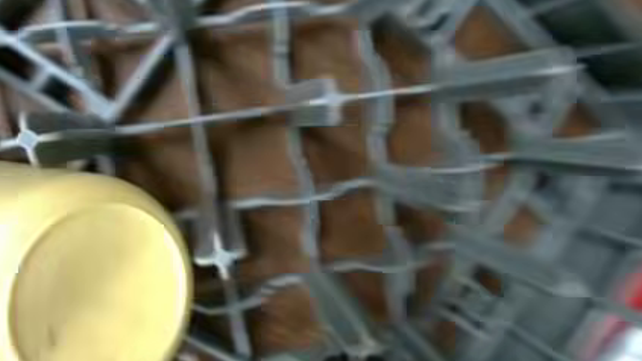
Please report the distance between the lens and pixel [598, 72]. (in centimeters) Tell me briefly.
Pixel [598, 72] sits about 23.6 centimetres away.

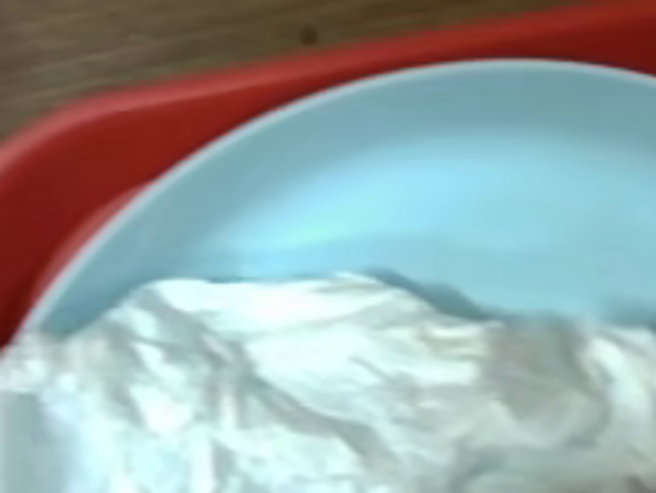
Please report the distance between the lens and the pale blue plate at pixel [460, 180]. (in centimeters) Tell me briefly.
The pale blue plate at pixel [460, 180] sits about 16.6 centimetres away.

